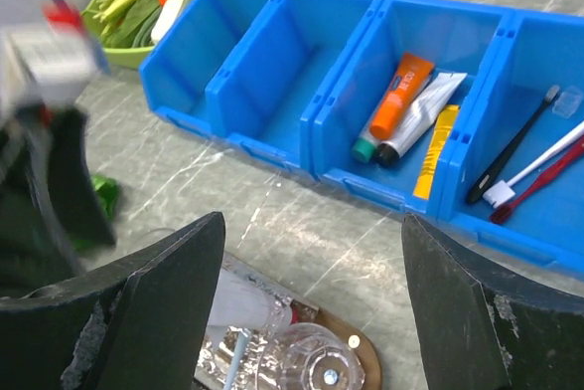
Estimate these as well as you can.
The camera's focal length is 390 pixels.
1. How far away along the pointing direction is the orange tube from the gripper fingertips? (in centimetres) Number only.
36.2
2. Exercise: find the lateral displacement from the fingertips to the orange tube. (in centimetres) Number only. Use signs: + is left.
-12.1
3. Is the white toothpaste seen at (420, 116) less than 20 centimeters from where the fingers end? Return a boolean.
False
